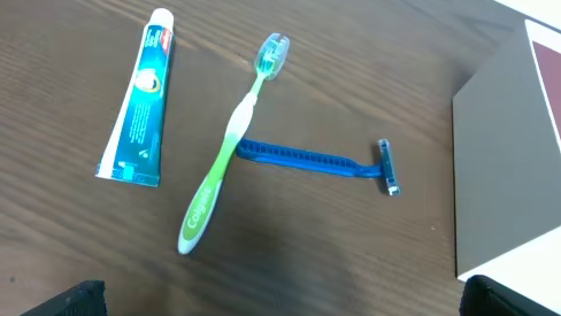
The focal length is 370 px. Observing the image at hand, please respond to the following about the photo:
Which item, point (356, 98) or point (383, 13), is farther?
point (383, 13)

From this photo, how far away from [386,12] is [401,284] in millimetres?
311

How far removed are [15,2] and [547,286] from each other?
0.403 metres

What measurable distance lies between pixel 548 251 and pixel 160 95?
24.1 centimetres

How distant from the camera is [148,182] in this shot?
0.215m

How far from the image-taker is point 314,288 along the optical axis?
0.214 m

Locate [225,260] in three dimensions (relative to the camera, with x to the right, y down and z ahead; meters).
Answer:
(-0.031, 0.057, 0.208)

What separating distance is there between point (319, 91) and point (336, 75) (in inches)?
1.21

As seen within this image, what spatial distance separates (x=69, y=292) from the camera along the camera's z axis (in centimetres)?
8.5

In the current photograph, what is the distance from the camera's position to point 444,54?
407 millimetres

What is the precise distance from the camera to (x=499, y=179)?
0.242 metres

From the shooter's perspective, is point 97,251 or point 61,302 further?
point 97,251

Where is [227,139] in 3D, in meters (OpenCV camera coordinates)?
(-0.035, -0.012, 0.242)

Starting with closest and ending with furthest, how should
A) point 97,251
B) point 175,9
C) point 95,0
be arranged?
point 97,251 → point 95,0 → point 175,9

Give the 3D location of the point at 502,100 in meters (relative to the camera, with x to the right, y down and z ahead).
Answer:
(0.164, -0.042, 0.275)

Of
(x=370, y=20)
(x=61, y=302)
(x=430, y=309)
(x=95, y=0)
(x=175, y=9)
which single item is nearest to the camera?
(x=61, y=302)

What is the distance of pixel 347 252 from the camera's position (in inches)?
9.19

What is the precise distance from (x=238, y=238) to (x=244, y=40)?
180mm

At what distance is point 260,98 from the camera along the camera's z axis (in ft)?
0.942

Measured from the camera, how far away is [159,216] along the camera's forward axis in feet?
0.691

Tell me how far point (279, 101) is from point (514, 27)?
0.401m

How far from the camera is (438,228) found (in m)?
0.266

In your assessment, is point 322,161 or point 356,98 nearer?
point 322,161
